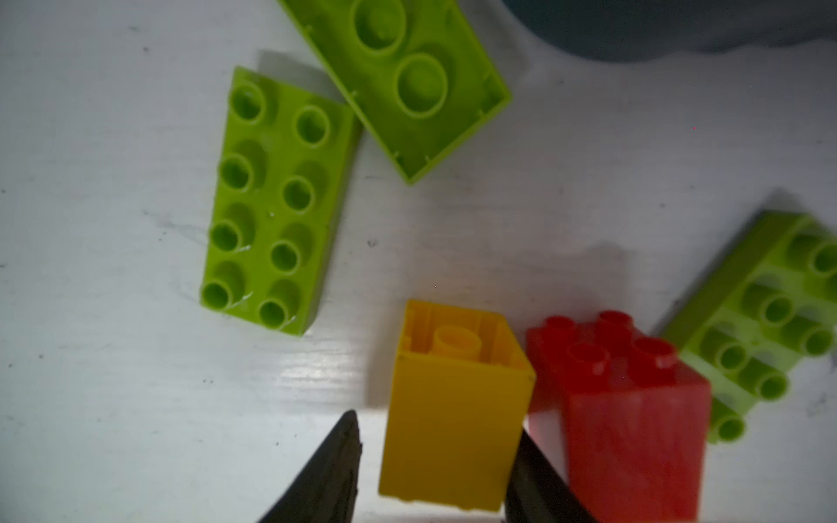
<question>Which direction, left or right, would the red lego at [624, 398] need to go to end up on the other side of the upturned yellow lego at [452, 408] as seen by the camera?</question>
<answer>left</answer>
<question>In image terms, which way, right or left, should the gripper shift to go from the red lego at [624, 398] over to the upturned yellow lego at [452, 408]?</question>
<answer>left</answer>
